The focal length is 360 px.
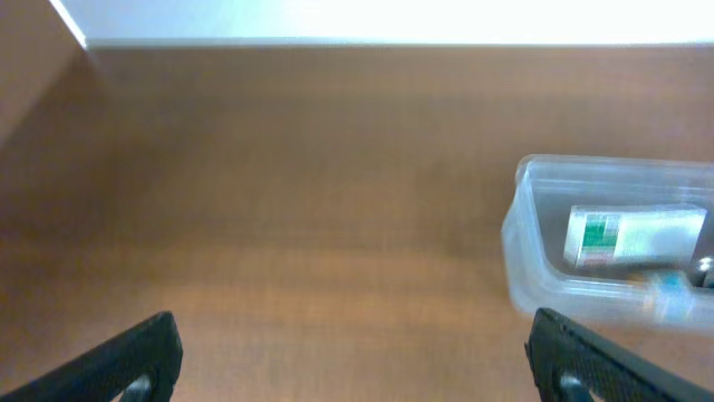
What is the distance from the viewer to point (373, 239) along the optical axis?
16.38 inches

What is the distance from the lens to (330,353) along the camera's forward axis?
0.346 meters

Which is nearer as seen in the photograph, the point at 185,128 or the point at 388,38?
the point at 185,128

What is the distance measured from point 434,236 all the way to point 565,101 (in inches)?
12.60

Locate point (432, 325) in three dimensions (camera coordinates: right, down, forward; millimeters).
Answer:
(74, 122, 359)

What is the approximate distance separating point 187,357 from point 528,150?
0.473 meters

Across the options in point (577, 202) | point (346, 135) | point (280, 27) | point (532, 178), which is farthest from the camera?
point (280, 27)

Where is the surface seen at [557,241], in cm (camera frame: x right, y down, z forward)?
(22.4, 4.5, 40.5)

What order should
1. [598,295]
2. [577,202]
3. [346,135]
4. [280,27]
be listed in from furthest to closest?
[280,27], [346,135], [577,202], [598,295]

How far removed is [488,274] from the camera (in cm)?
38.8

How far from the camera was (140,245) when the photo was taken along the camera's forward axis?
41.9 cm

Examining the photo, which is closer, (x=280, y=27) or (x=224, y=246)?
(x=224, y=246)

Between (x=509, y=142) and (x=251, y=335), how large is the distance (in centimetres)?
40.4

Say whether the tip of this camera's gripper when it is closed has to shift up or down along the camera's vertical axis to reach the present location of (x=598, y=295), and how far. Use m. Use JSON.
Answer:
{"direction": "down", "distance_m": 0.046}

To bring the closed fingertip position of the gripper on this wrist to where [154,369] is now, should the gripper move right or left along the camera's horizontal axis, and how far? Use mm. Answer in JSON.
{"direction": "left", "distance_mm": 47}

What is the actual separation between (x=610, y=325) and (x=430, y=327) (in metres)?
0.179

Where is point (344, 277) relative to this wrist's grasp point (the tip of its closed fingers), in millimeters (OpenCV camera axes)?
(-14, 47, 295)

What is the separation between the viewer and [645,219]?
36.6cm

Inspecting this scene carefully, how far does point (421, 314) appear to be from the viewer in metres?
0.366

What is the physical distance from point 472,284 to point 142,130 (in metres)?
0.502

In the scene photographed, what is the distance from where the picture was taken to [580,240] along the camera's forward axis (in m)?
0.384

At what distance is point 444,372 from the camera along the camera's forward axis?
334mm

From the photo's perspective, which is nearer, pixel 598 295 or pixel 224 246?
pixel 598 295

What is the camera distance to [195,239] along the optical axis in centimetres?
42.1

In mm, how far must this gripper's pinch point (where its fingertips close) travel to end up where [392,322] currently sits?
283

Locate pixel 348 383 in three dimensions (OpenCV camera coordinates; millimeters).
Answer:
(-9, 166, 331)

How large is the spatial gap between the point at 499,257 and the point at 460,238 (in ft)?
0.152
